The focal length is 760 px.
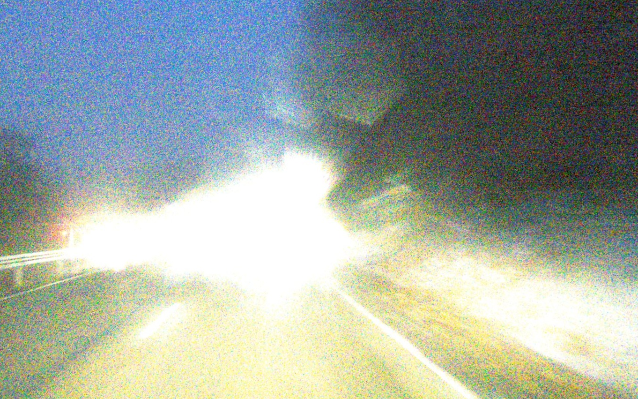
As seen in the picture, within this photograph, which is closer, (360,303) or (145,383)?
(145,383)

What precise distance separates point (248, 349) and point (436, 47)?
43.7 feet

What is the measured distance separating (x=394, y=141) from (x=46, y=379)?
1268 inches

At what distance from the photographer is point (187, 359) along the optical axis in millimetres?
8641

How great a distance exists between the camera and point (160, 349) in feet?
29.4

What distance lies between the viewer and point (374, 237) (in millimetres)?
36220

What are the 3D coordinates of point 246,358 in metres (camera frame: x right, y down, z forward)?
(-0.83, 1.75, 8.65)

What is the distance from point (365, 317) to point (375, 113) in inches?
1333

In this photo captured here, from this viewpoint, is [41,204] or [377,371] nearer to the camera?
[377,371]

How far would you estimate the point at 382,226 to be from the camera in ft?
122

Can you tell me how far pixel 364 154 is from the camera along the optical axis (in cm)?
5290

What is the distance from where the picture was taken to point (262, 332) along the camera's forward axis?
10.6 metres

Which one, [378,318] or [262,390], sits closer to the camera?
[262,390]

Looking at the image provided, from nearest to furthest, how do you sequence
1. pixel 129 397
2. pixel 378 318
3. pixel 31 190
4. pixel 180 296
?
pixel 129 397 → pixel 378 318 → pixel 180 296 → pixel 31 190

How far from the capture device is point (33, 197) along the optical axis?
64.6m

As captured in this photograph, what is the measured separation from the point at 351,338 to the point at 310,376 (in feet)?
9.16

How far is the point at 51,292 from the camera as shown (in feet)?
54.4

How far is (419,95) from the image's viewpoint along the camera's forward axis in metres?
38.9

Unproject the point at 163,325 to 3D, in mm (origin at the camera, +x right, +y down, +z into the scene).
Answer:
(-2390, 1841, 11479)

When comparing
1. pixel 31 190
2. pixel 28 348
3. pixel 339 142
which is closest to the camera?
pixel 28 348

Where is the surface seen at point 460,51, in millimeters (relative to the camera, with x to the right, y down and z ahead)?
(4067, -4074, 22235)

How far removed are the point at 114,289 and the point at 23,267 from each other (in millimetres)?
2744

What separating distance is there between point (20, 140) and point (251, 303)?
55484 mm
